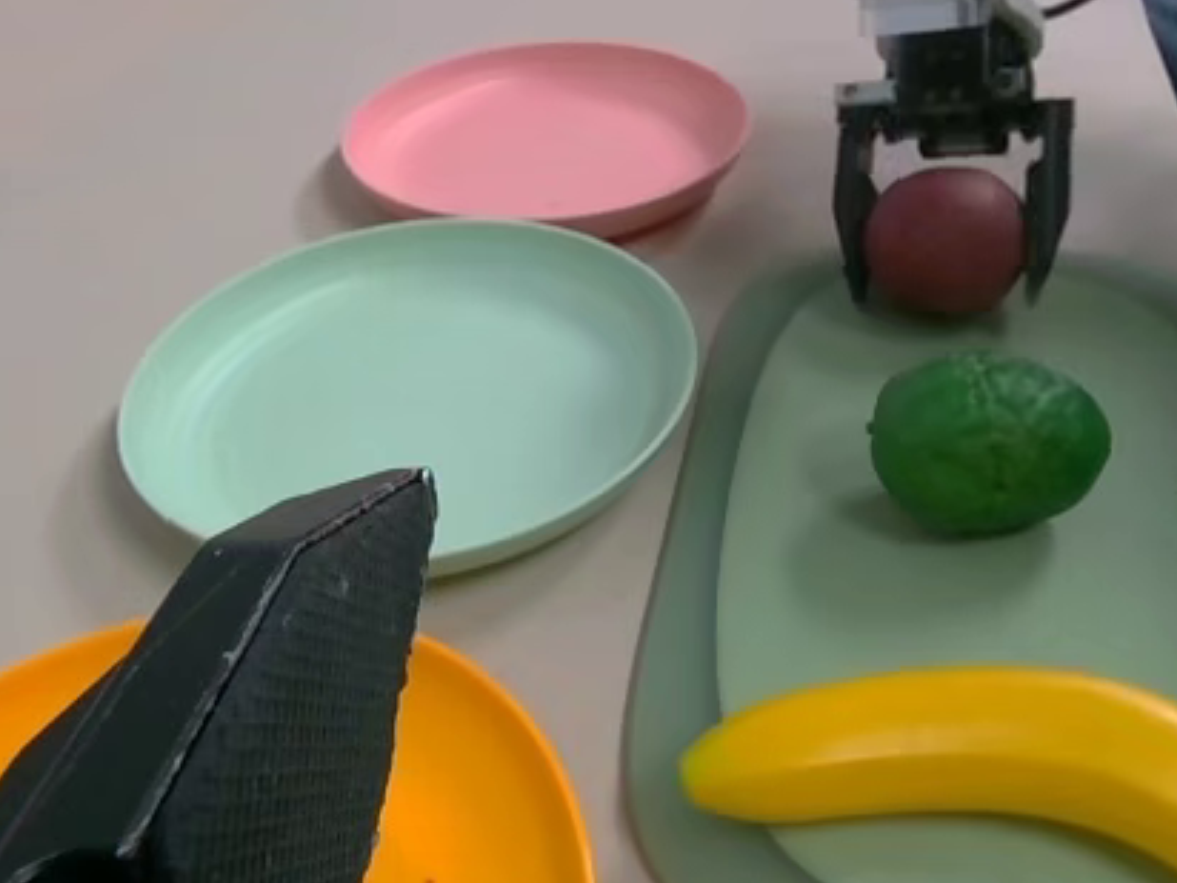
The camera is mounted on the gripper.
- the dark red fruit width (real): 5.6 centimetres
